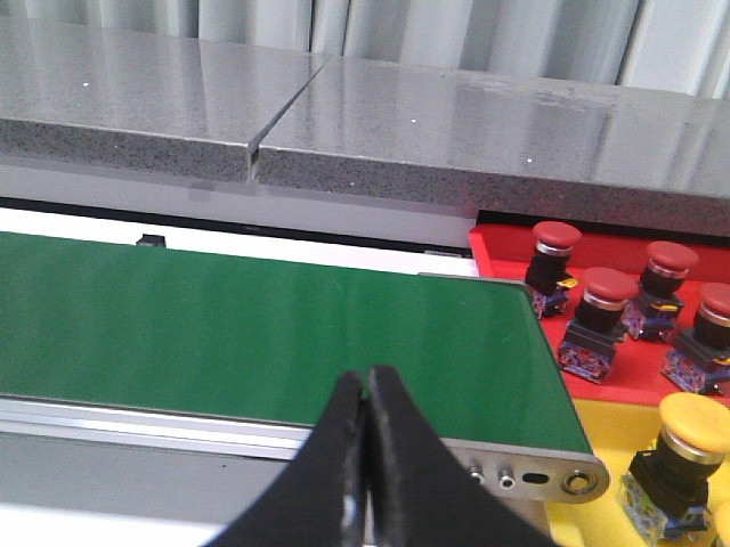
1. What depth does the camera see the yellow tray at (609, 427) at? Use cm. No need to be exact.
35 cm
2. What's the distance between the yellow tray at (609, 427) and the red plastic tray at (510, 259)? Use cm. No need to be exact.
24 cm
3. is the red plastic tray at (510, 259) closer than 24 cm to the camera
nope
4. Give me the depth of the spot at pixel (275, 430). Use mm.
252 mm
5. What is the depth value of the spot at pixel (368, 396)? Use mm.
99 mm
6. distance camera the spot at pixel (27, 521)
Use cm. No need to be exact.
27 cm
